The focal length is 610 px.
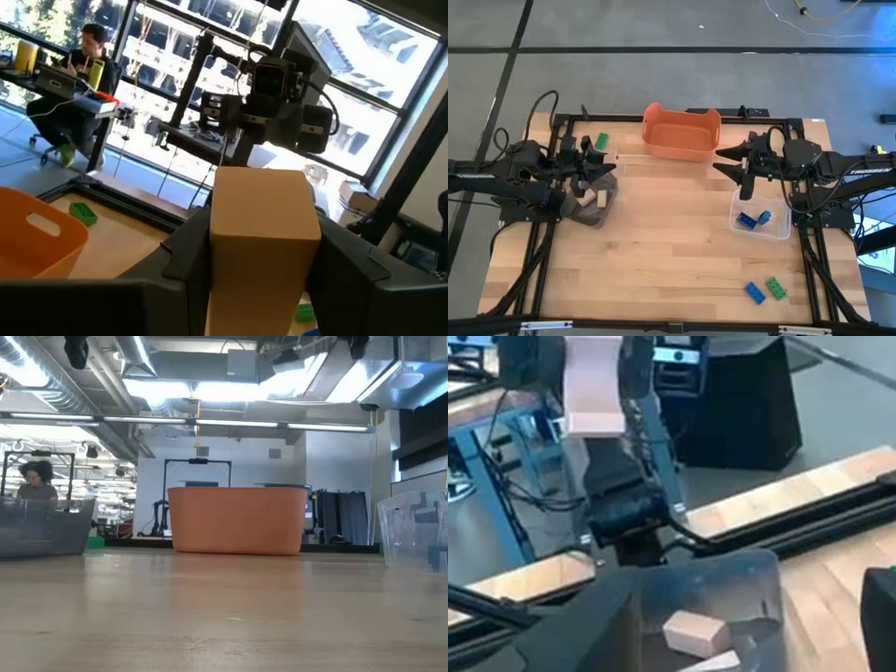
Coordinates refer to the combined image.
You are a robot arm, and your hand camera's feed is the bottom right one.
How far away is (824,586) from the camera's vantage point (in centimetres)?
64.2

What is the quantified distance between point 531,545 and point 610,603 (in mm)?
2100

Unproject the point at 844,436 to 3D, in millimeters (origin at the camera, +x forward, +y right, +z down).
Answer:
(2839, 819, -321)

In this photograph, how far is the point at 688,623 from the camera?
59.5 centimetres

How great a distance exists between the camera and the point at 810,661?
55.4cm

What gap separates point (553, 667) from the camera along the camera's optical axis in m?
0.072

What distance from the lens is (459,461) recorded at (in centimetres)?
193.0

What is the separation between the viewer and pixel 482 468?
1.886 m

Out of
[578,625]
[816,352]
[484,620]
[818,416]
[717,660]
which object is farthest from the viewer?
[816,352]

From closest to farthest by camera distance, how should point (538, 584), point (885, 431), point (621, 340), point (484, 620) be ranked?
1. point (621, 340)
2. point (484, 620)
3. point (538, 584)
4. point (885, 431)

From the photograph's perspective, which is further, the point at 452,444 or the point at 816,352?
the point at 816,352

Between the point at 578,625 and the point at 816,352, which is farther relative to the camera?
the point at 816,352

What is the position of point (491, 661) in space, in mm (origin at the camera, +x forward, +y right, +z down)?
(73, -22, 19)

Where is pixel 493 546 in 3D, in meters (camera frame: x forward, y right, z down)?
(2.557, -0.746, 0.180)

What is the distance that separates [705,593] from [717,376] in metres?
1.979

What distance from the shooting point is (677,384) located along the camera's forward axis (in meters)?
0.454

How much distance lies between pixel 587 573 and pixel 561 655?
71.9cm

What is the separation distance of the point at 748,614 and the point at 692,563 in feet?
0.254

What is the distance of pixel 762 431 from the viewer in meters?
2.537

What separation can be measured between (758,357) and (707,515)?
5.579ft

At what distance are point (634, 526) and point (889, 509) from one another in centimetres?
30.6

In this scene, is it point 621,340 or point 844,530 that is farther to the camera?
point 844,530

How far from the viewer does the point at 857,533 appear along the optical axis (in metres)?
0.710
